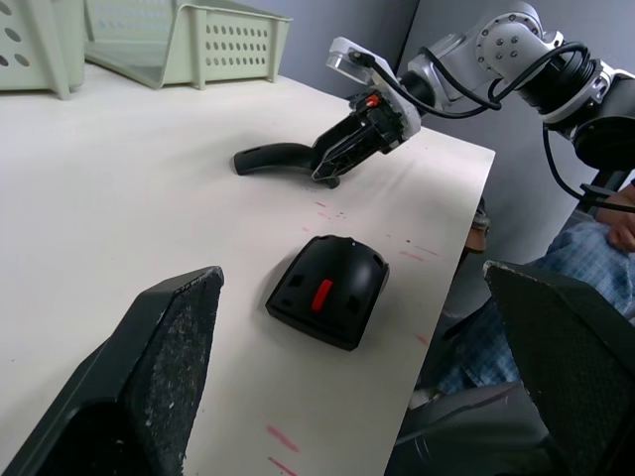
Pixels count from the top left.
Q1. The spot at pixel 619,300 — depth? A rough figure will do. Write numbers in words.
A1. eight hundred thirty-six millimetres

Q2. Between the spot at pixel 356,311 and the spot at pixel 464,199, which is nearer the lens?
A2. the spot at pixel 356,311

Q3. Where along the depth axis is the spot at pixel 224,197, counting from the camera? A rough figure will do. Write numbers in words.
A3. three hundred thirty-four millimetres

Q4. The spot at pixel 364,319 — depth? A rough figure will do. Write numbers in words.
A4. two hundred twenty-four millimetres

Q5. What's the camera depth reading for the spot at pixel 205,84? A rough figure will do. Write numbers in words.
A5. six hundred forty-two millimetres

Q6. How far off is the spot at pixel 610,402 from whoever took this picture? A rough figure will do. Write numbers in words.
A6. sixty-two millimetres

